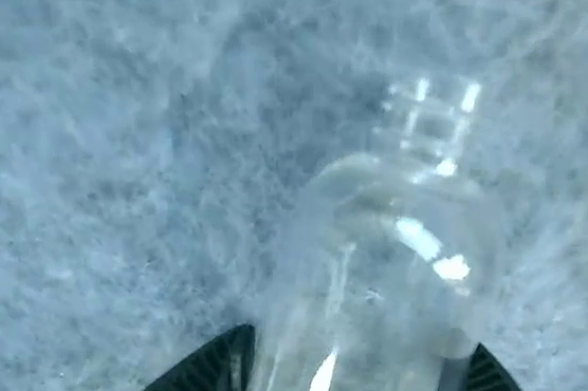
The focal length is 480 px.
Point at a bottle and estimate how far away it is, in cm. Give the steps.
Location: (377, 315)
Edges: (274, 274), (485, 323)
Size in pixels = √((485 - 274)² + (323 - 274)²) = 217 px
Physical size ≈ 5.2 cm
Distance from the camera = focal length × physical size / size in pixels = 480 × 5.2 / 217 = 11.5 cm
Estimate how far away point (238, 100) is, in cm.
10.1
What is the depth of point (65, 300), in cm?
11.7
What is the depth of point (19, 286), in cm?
11.6
